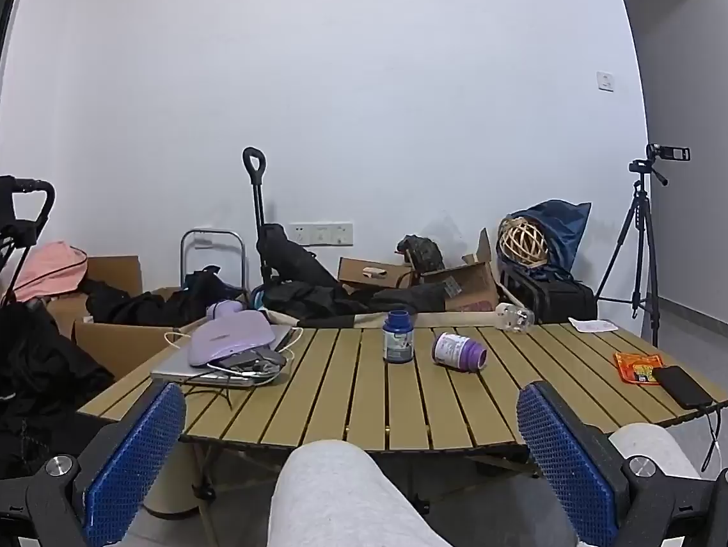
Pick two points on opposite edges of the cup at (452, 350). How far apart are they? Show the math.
Real size ≈ 10.3 cm
Endpoints: (434, 346), (486, 360)
Size in pixels = sqrt((486 - 434)^2 + (360 - 346)^2) = 54 px
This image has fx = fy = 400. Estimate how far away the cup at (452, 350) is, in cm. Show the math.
Depth = focal length * real size / size in pixels = 400 * 10.3 / 54 = 76.3 cm
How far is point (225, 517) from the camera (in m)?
0.882
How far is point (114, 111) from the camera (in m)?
1.480
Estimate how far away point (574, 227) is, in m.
1.267
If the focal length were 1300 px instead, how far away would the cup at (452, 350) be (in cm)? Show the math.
Depth = focal length * real size / size in pixels = 1300 * 10.3 / 54 = 248.0 cm
